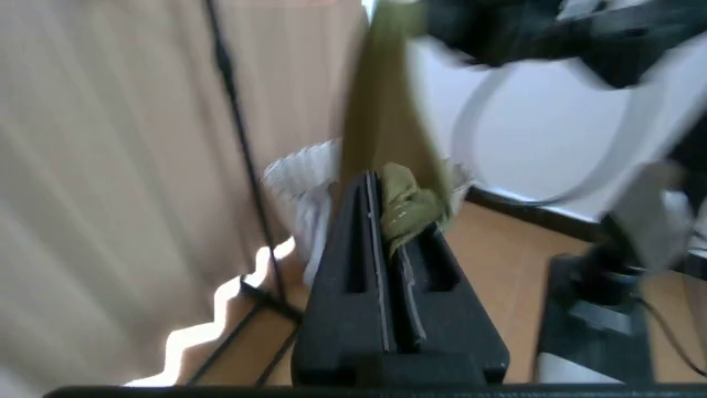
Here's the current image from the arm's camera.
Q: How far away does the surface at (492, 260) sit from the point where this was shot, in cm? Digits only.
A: 128.5
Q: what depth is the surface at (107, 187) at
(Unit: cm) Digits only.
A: 70.4
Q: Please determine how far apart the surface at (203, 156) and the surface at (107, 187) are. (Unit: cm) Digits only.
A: 23.2
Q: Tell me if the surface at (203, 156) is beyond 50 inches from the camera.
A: nope
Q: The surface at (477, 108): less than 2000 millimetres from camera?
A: yep
